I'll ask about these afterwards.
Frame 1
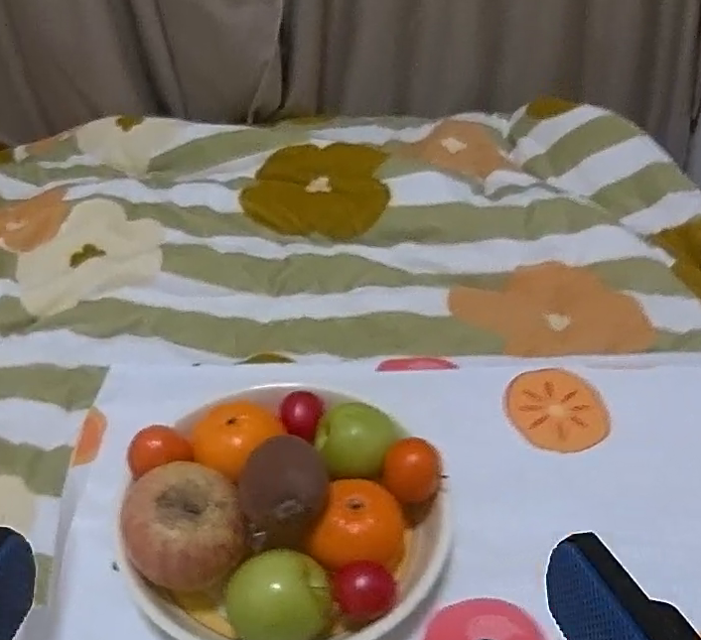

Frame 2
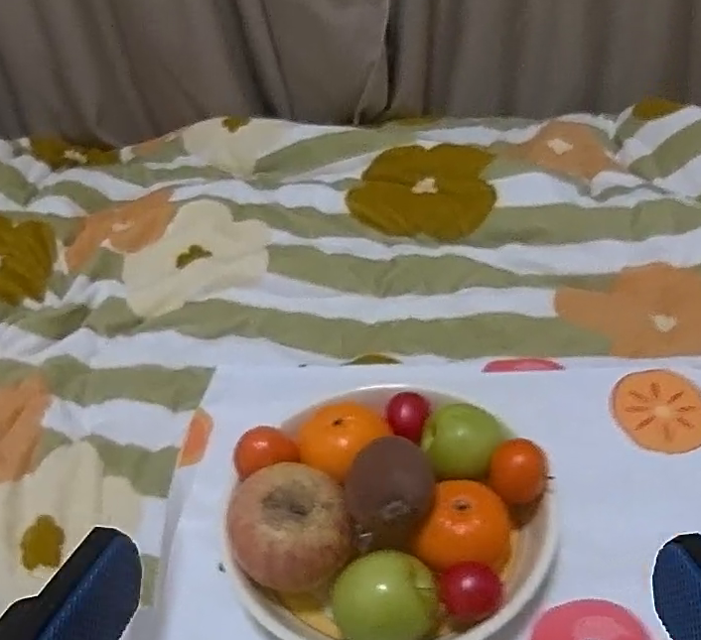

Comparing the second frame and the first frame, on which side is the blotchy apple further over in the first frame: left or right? left
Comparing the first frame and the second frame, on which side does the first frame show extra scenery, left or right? right
